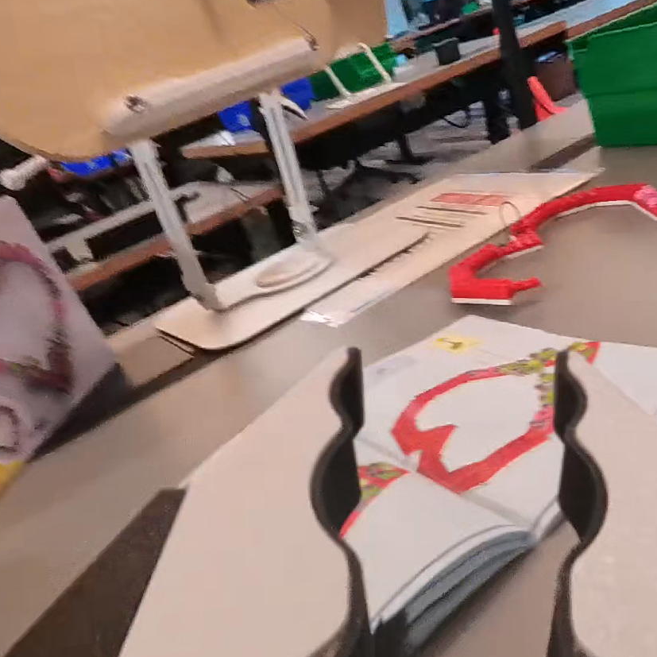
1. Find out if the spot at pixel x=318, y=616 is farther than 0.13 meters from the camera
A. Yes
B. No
B. No
